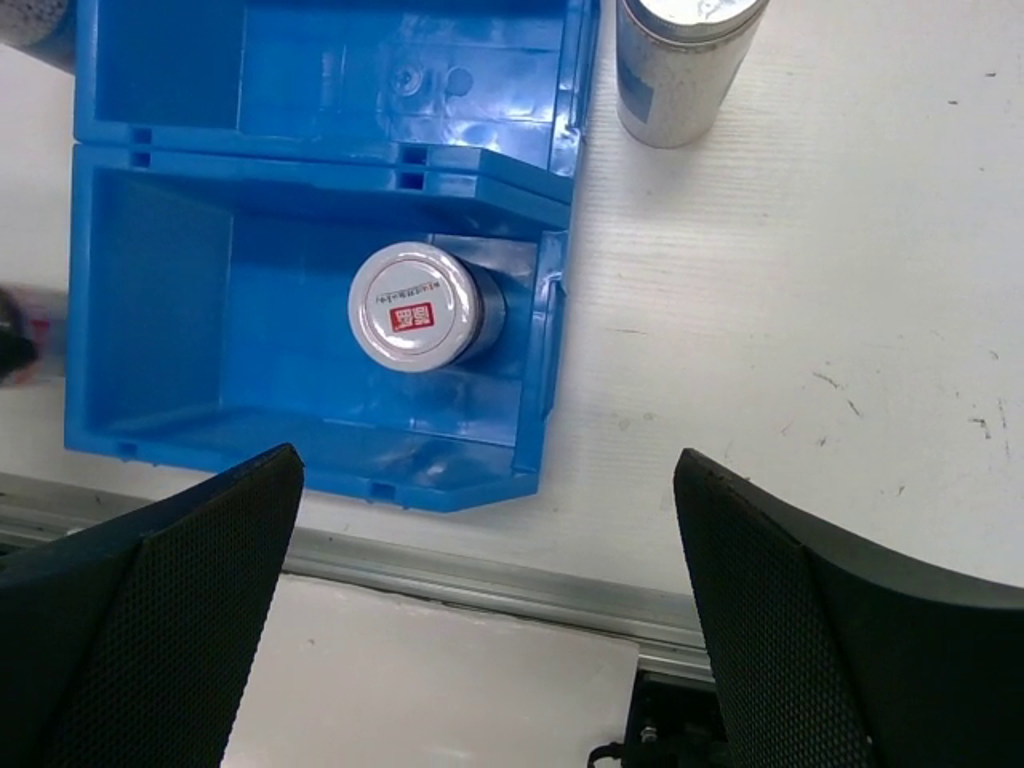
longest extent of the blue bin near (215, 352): 0.246 meters
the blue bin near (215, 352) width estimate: 0.148 meters
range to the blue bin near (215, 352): 0.404 meters
